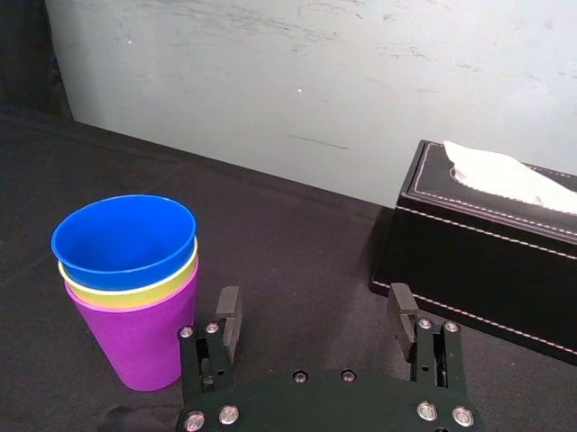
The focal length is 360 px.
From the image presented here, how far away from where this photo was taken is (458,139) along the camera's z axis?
583mm

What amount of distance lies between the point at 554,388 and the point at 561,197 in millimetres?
132

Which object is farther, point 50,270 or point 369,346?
point 50,270

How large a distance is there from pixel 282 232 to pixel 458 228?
0.168 meters

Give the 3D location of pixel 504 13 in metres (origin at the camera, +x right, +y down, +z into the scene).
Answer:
(0.291, -0.285, 0.482)

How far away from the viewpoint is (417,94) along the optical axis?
575mm

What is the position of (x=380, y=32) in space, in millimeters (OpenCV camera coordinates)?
(139, -297, 553)

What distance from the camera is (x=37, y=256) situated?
293mm

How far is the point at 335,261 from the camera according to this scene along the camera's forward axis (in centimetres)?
32.5

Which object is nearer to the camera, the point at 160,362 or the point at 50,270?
the point at 160,362

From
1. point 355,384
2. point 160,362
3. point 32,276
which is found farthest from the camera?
point 32,276

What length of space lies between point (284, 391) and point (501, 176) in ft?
0.763

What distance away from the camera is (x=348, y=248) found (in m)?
0.343

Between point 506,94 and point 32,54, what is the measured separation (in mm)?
850

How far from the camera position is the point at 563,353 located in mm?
251

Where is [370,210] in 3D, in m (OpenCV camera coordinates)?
(0.090, -0.013, 0.404)

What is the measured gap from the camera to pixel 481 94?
1.769ft

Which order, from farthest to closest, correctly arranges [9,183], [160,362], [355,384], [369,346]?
[9,183] → [369,346] → [160,362] → [355,384]

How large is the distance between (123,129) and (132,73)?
15.3 cm

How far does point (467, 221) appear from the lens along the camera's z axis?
0.233 meters

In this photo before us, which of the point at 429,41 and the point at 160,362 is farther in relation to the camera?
the point at 429,41

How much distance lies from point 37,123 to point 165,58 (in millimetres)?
313

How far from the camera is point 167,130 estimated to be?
83.0 cm
